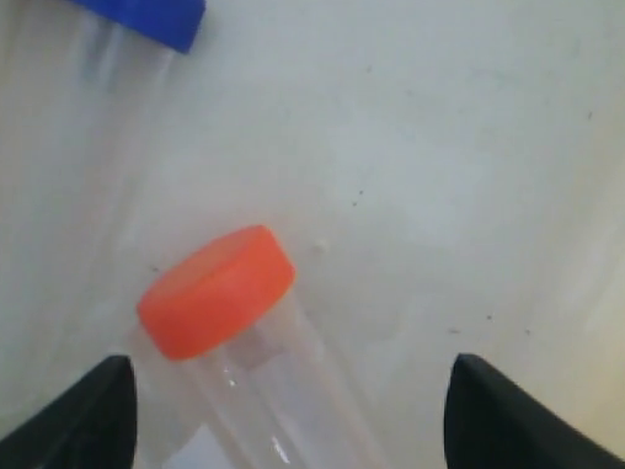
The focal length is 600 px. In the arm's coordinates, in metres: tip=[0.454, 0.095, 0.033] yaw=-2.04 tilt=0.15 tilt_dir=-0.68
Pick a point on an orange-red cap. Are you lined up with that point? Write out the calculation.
Orange-red cap: at (217, 293)
Going straight down, the gripper lands at: (288, 349)
Gap right in the image: about -0.016 m
Gap up in the image: about 0.020 m
Image right, in the arm's axes = (cos(yaw), sin(yaw)) = (cos(-2.04), sin(-2.04)) = (-0.452, -0.892)
Image up, in the arm's axes = (-sin(yaw), cos(yaw)) = (0.892, -0.452)
Move = gap right * image right + gap up * image up = -0.016 * (-0.452, -0.892) + 0.020 * (0.892, -0.452) = (0.025, 0.005) m
Target = tip + move = (0.454, 0.095) + (0.025, 0.005) = (0.479, 0.100) m
Length of the move = sqrt(0.025^2 + 0.005^2) = 0.025 m
Lined up (within 0.02 m)? 0.025 >= 0.02, so no
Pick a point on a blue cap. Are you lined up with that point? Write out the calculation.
Blue cap: at (154, 1)
Going straight down, the gripper lands at: (288, 349)
Gap right in the image: about -0.028 m
Gap up in the image: about 0.075 m
Image right, in the arm's axes = (cos(yaw), sin(yaw)) = (cos(-2.04), sin(-2.04)) = (-0.452, -0.892)
Image up, in the arm's axes = (-sin(yaw), cos(yaw)) = (0.892, -0.452)
Move = gap right * image right + gap up * image up = -0.028 * (-0.452, -0.892) + 0.075 * (0.892, -0.452) = (0.080, -0.009) m
Target = tip + move = (0.454, 0.095) + (0.080, -0.009) = (0.534, 0.086) m
Length of the move = sqrt(0.080^2 + (-0.009)^2) = 0.081 m
Lined up (within 0.02 m)? 0.081 >= 0.02, so no
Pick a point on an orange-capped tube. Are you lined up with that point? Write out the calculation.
Orange-capped tube: at (271, 362)
Going straight down, the gripper lands at: (288, 349)
Gap right in the image: about -0.004 m
Gap up in the image: about -0.003 m
Image right, in the arm's axes = (cos(yaw), sin(yaw)) = (cos(-2.04), sin(-2.04)) = (-0.452, -0.892)
Image up, in the arm's axes = (-sin(yaw), cos(yaw)) = (0.892, -0.452)
Move = gap right * image right + gap up * image up = -0.004 * (-0.452, -0.892) + (-0.003) * (0.892, -0.452) = (-0.001, 0.005) m
Target = tip + move = (0.454, 0.095) + (-0.001, 0.005) = (0.453, 0.100) m
Length of the move = sqrt((-0.001)^2 + 0.005^2) = 0.005 m
Lined up (within 0.02 m)? 0.005 < 0.02, so yes
